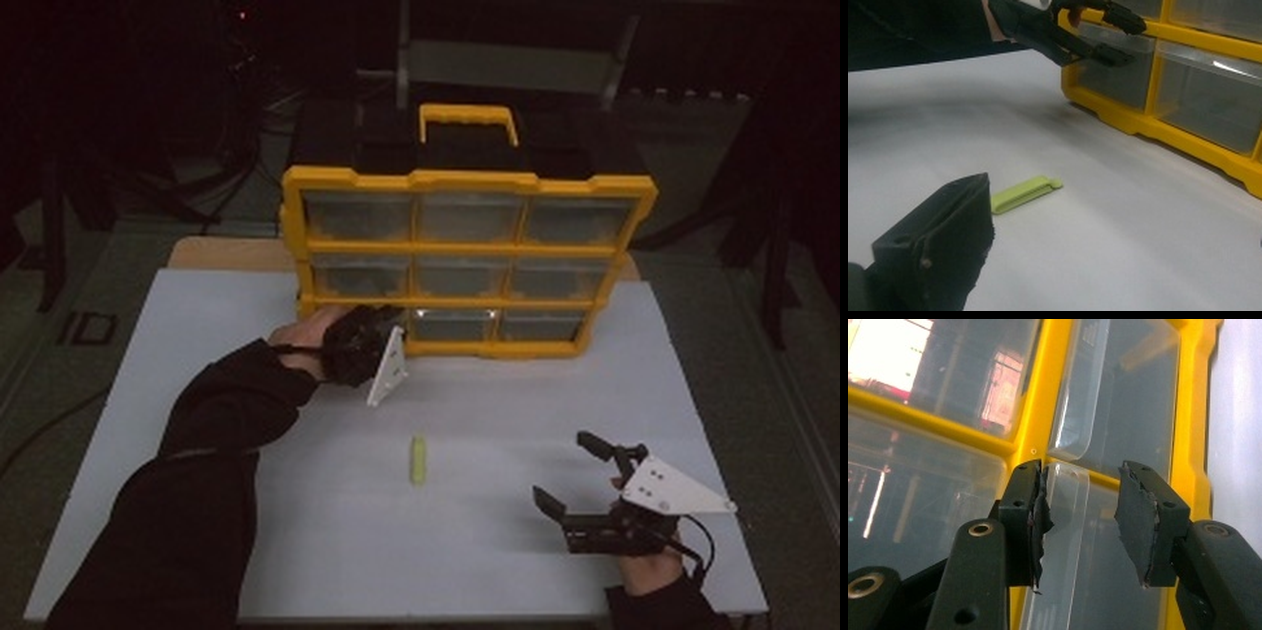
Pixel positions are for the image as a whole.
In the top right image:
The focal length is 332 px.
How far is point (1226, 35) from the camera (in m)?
0.28
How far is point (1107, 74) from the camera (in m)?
0.39
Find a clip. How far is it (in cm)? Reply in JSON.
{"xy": [1022, 193], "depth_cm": 26.1}
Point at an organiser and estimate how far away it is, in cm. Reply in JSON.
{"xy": [1259, 105], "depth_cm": 27.4}
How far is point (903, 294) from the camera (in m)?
0.06
